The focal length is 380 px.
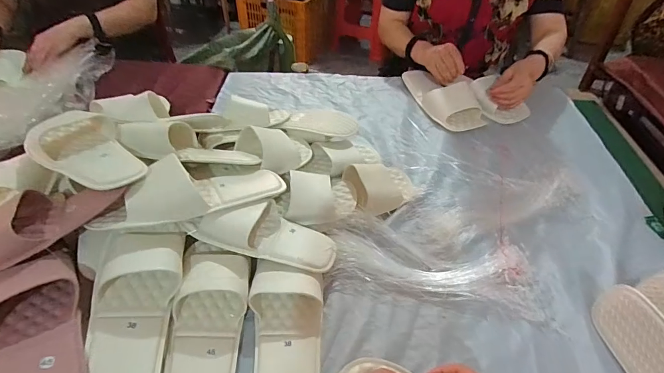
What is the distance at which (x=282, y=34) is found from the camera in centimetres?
134.9

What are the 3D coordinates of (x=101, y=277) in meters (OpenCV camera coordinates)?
(-0.286, 0.112, 0.465)

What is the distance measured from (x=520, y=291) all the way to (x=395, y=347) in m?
0.208

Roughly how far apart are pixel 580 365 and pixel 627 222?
0.321 metres

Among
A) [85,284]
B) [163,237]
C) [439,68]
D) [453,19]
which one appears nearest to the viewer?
[85,284]

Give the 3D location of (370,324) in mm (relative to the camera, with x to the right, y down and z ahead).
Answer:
(53, 193, 525)

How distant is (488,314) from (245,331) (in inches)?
13.40

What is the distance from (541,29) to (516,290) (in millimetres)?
734

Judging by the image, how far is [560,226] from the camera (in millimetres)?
655

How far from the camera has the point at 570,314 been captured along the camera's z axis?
54.0 centimetres

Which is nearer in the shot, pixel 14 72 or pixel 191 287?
pixel 191 287

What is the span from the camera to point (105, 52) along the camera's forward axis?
38.16 inches

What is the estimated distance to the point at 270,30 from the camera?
4.117 ft

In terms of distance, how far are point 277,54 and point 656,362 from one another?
134.5cm

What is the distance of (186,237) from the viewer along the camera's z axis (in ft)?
1.785

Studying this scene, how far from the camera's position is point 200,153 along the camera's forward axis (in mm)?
624

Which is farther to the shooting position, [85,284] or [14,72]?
[14,72]

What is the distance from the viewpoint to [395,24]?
104.2 centimetres

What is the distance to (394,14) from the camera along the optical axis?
40.61 inches

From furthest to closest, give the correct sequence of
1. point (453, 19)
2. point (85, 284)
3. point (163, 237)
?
point (453, 19), point (163, 237), point (85, 284)

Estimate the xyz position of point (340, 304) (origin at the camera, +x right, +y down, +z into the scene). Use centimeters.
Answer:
(1.2, 17.0, 54.3)

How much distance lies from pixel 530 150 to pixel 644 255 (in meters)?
0.276

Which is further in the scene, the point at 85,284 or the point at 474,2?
the point at 474,2
